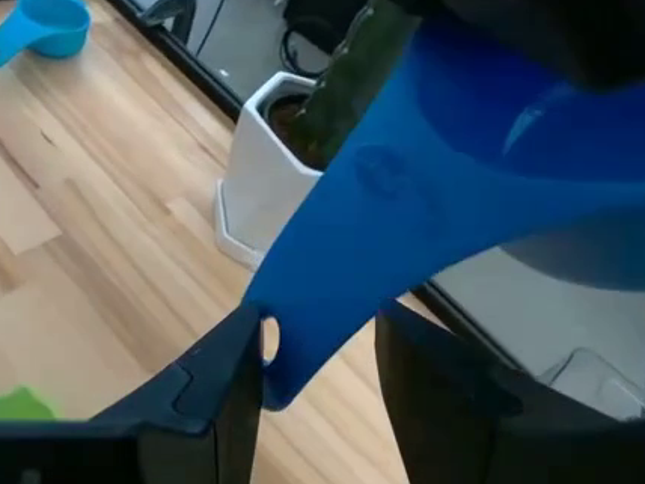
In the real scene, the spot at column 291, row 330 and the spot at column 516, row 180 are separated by 5 cm, point to point.
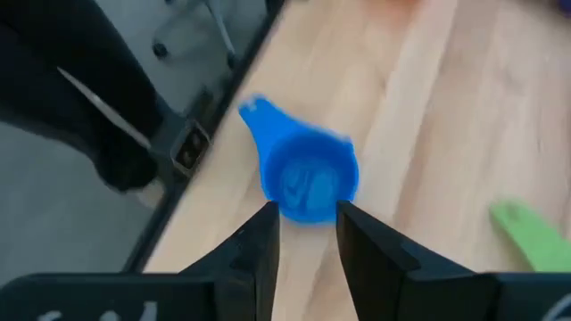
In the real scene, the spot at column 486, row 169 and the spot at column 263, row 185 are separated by 21 cm, point to point.
